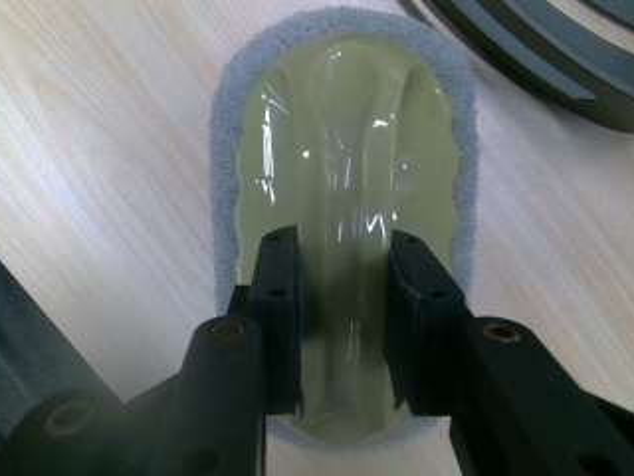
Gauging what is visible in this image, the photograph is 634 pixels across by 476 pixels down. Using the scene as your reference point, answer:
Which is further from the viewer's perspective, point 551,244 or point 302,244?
point 551,244

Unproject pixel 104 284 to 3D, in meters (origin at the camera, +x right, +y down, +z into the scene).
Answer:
(-0.100, 0.022, 0.197)

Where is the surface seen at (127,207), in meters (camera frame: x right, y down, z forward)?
(-0.085, -0.014, 0.189)

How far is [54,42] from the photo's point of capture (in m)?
0.175

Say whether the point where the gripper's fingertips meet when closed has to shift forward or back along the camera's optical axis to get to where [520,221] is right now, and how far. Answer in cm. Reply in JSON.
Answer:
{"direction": "forward", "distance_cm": 7.3}

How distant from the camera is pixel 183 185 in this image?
186mm

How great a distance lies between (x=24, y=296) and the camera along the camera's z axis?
0.949ft

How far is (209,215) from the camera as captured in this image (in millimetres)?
189

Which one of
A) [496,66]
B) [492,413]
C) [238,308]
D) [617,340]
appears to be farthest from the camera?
[617,340]

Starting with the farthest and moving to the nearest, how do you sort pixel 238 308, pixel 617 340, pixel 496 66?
pixel 617 340
pixel 496 66
pixel 238 308

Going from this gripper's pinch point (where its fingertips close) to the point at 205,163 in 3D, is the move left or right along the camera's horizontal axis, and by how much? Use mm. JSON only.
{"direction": "left", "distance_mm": 53}

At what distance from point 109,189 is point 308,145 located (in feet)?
0.428

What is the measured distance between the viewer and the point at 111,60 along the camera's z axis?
0.176 meters

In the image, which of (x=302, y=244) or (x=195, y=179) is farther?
(x=195, y=179)

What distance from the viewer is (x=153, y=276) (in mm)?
195

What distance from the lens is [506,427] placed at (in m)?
0.057

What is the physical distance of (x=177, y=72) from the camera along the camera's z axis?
6.94 inches

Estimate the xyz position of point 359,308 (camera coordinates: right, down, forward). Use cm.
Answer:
(0.9, 1.5, 9.5)

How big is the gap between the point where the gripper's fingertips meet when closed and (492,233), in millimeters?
103

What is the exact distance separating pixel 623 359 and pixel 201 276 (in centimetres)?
19.4

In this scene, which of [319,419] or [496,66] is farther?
[496,66]

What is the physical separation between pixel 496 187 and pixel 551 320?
6.6 centimetres

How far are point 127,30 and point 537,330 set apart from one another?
0.717ft

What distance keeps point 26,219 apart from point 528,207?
0.222m

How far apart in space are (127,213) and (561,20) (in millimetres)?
193

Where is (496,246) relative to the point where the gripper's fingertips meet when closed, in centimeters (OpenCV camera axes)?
(7.3, -0.5, 7.6)

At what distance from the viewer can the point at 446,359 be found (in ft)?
0.261
